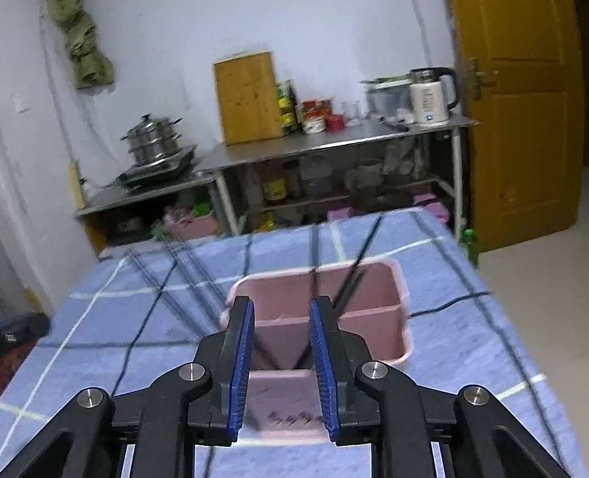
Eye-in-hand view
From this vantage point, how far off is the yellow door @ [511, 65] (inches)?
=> Approximately 44.4 inches.
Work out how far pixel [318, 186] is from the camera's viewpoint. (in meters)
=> Approximately 1.637 meters.
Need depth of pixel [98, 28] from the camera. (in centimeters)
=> Approximately 134.4 centimeters.
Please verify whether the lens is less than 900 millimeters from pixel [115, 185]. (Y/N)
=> N.
